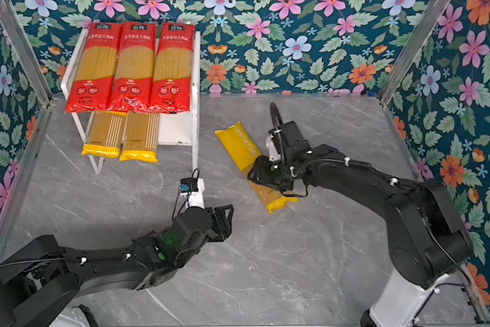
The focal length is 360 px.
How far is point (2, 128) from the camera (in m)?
1.03
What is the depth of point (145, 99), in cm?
73.9
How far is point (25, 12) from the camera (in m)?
1.03
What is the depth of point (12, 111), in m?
1.09
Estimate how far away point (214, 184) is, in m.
1.02
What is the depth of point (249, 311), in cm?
81.1
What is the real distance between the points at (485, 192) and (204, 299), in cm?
72.0
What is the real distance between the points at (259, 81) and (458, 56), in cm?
55.8
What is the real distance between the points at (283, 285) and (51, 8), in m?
0.96
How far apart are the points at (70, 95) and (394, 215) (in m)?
0.63
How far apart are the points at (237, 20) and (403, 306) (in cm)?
79.8
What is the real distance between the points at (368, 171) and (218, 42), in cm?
65.3
